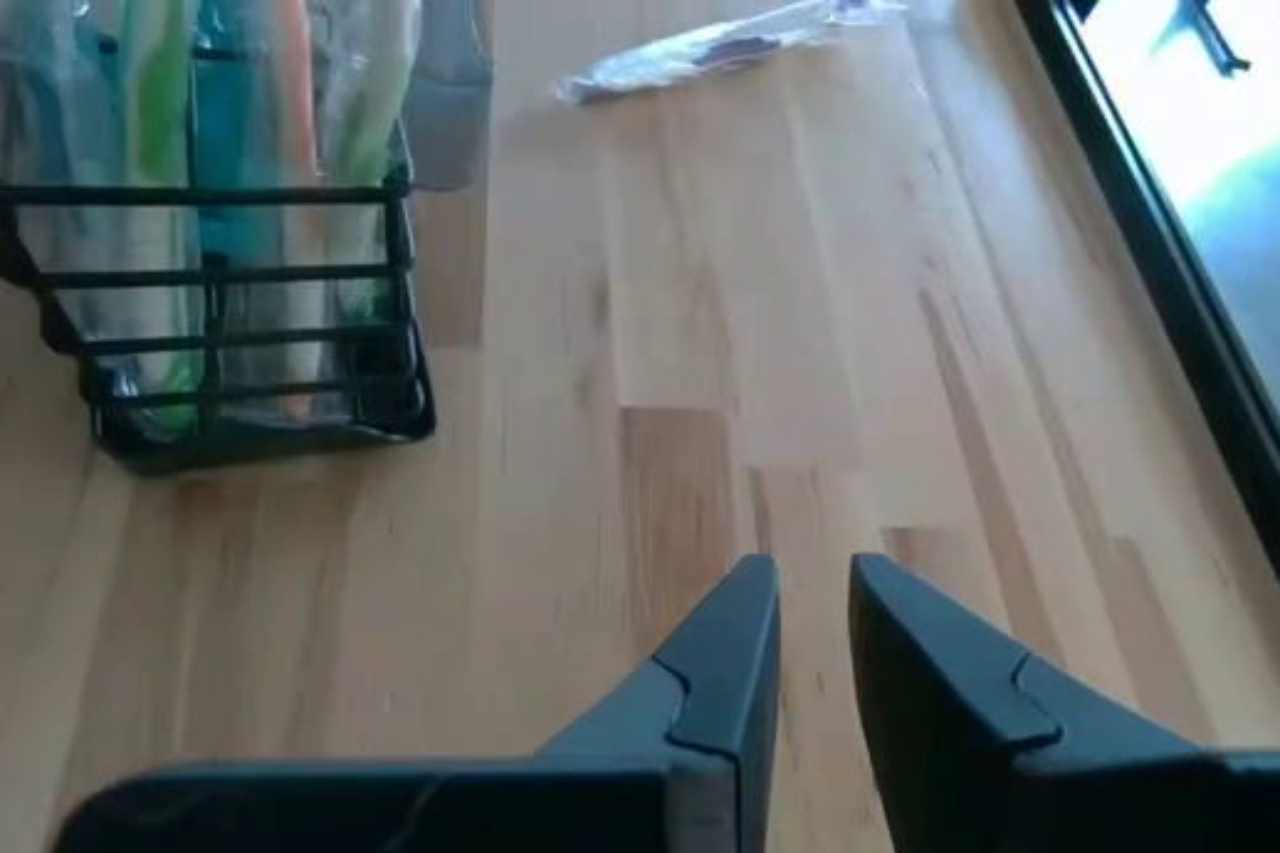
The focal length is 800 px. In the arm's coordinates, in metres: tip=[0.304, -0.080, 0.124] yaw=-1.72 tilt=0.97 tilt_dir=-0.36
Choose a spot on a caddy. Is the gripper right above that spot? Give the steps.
Caddy: at (213, 273)
Where the gripper would land: (643, 769)
Error right in the image ≈ -0.115 m
Error up in the image ≈ 0.081 m
Image right, in the arm's axes = (cos(yaw), sin(yaw)) = (cos(-1.72), sin(-1.72)) = (-0.149, -0.989)
Image up, in the arm's axes = (-sin(yaw), cos(yaw)) = (0.989, -0.149)
Move = error right × image right + error up × image up = -0.115 × (-0.149, -0.989) + 0.081 × (0.989, -0.149) = (0.097, 0.102) m
Target = tip + move = (0.304, -0.080) + (0.097, 0.102) = (0.401, 0.022) m
Distance to move = √(0.097² + 0.102²) = 0.141 m
Lined up (within 0.02 m)? 0.141 ≥ 0.02, so no
